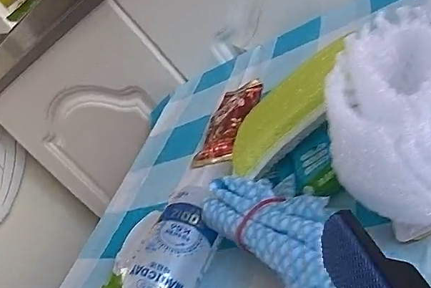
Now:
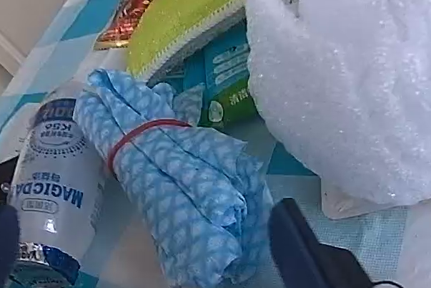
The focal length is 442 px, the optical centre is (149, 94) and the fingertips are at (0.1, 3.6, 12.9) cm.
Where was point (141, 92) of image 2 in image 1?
[250, 186]
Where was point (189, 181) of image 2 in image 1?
[297, 229]
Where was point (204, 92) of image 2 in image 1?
[295, 179]
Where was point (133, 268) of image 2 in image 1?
out of view
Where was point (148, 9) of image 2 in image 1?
[240, 128]
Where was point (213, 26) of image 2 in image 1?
[299, 133]
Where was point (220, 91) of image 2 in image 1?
[310, 178]
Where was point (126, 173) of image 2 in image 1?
[253, 239]
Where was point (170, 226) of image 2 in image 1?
[290, 261]
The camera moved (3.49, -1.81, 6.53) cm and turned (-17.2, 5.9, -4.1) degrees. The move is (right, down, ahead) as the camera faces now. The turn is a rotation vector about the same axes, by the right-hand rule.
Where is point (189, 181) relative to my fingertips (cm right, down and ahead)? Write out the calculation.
Same point in image 1: (297, 229)
Lens distortion: too large to triangulate
Depth ≈ 13.0 cm
Right of the camera = (x - centre x) * depth / focal length = (189 - 149) * 13.0 / 442 = 1.2 cm
Down from the camera = (y - centre y) * depth / focal length = (181 - 94) * 13.0 / 442 = 2.6 cm
From the fingertips = (right, down, depth) - fingertips = (1.2, 2.6, 13.0) - (0.1, 3.6, 12.9) = (1.1, -1.0, 0.1) cm
Would closing now pinch that exact spot? maybe
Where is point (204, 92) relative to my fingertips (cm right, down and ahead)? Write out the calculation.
Same point in image 1: (295, 179)
Lens distortion: too large to triangulate
Depth ≈ 19.2 cm
Right of the camera = (x - centre x) * depth / focal length = (204 - 149) * 19.2 / 442 = 2.4 cm
Down from the camera = (y - centre y) * depth / focal length = (92 - 94) * 19.2 / 442 = -0.1 cm
From the fingertips = (right, down, depth) - fingertips = (2.4, -0.1, 19.2) - (0.1, 3.6, 12.9) = (2.3, -3.7, 6.3) cm
Would closing now pinch that exact spot? no
